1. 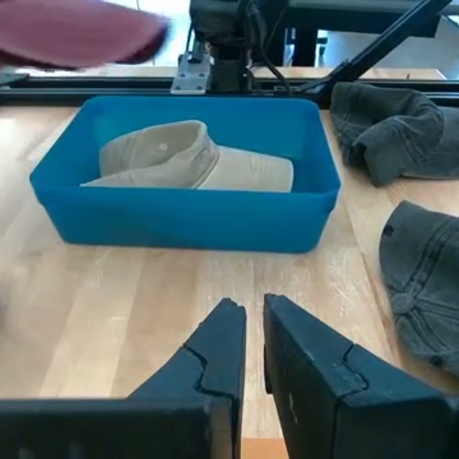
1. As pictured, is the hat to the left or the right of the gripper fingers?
Right.
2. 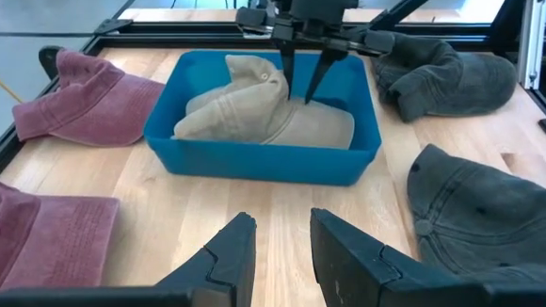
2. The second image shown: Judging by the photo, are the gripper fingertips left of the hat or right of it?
Right.
